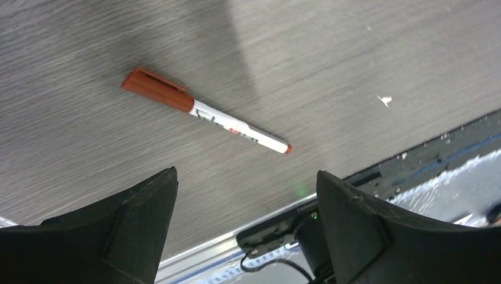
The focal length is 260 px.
gripper advance to level with the marker near <143, 83>:
3.6 centimetres
the marker near <143, 83> left-right relation to gripper:
left
